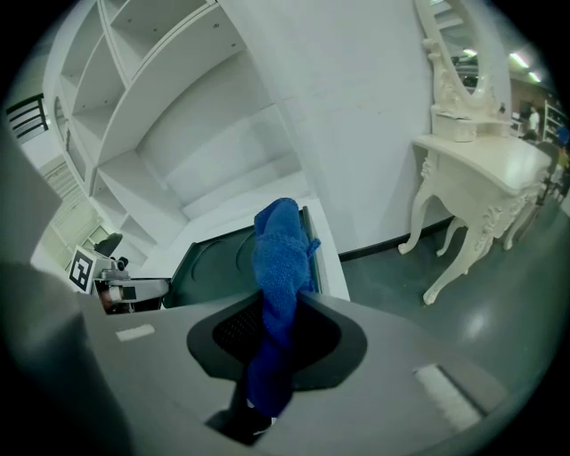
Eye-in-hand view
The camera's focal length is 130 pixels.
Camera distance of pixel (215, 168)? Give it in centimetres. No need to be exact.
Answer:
54 centimetres
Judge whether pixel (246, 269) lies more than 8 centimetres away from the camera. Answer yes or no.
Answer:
yes
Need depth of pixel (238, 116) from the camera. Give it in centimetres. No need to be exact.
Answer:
40 centimetres
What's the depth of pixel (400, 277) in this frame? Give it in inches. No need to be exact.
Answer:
27 inches
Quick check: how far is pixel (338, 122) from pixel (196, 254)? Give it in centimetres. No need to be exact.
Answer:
61 centimetres
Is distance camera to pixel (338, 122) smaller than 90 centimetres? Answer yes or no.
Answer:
yes
